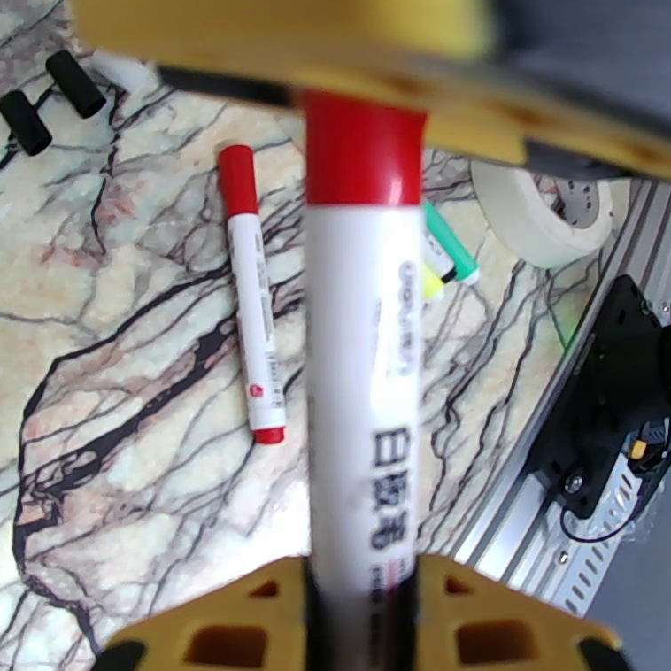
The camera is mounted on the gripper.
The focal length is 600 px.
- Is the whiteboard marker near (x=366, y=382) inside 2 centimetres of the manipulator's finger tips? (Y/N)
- N
